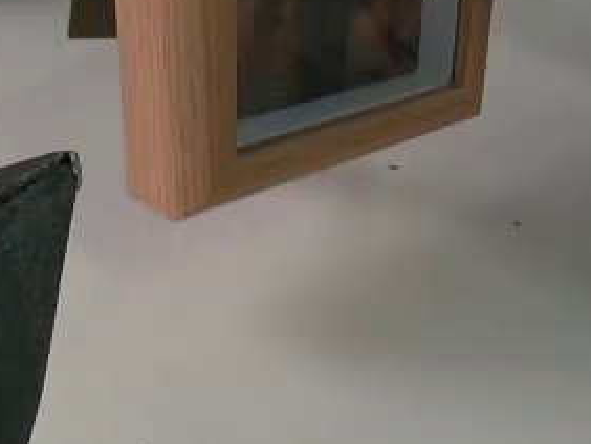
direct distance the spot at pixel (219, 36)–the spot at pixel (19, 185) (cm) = 9.5
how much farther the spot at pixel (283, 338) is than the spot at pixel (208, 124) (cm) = 4.5
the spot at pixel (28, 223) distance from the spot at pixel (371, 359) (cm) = 15.4
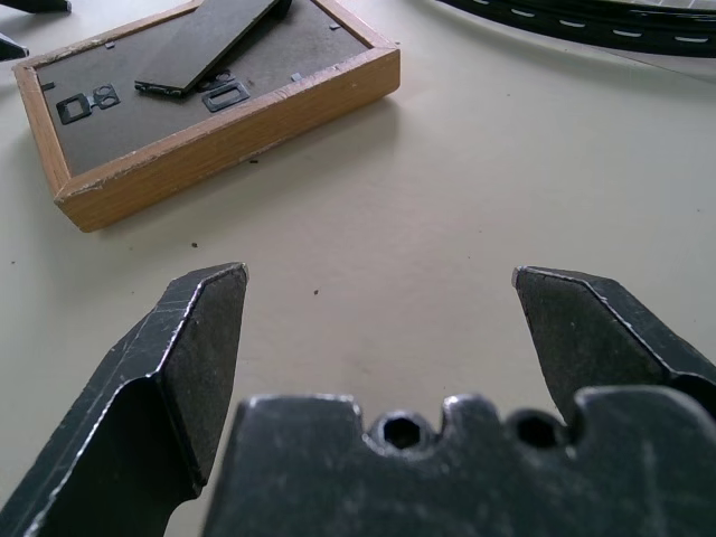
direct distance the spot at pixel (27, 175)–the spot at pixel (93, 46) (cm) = 8.5
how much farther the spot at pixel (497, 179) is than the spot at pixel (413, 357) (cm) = 4.4
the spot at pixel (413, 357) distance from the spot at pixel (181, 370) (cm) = 9.2
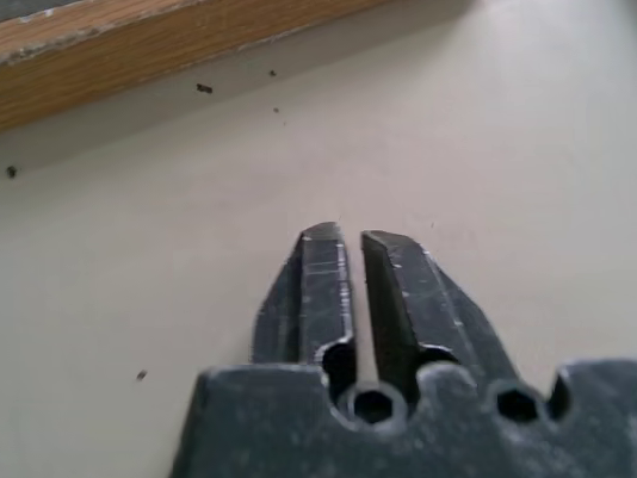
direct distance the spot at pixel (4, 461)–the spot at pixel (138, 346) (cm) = 3.6
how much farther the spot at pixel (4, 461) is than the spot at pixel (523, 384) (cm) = 3.8
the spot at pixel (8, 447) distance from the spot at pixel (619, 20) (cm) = 23.1
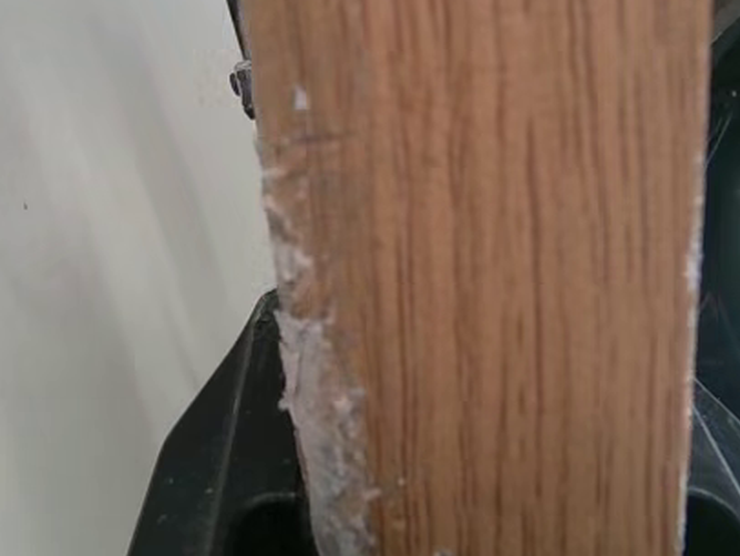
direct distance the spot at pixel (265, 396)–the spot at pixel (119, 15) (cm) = 27.9
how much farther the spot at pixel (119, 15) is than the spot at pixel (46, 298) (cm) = 8.4
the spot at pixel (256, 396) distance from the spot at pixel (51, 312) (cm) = 17.2
